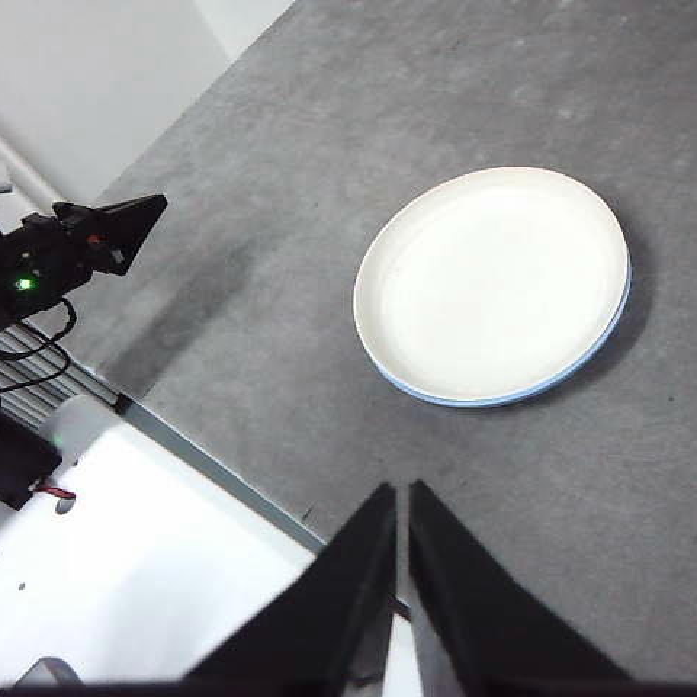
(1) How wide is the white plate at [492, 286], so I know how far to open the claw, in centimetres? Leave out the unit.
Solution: 19.8
